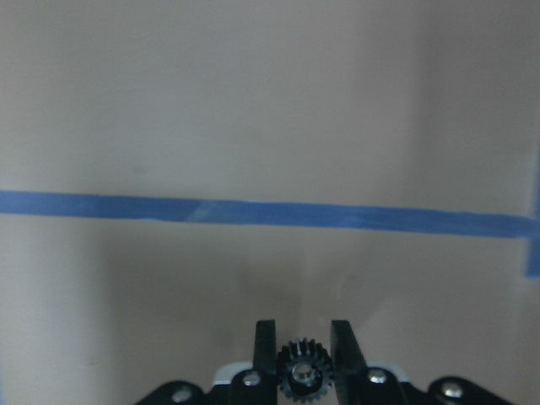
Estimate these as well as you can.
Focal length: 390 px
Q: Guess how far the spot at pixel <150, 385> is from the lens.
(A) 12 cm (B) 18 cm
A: (B) 18 cm
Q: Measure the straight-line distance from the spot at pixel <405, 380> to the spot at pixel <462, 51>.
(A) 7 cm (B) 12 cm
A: (B) 12 cm
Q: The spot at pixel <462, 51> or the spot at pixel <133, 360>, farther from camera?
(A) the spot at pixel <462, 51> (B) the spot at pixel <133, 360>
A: (B) the spot at pixel <133, 360>
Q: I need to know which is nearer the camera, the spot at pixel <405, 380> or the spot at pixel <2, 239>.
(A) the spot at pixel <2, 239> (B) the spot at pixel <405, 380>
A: (B) the spot at pixel <405, 380>
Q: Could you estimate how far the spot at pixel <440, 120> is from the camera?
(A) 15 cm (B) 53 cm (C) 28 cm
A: (A) 15 cm
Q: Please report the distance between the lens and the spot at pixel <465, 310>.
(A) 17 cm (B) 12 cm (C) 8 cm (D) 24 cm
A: (A) 17 cm
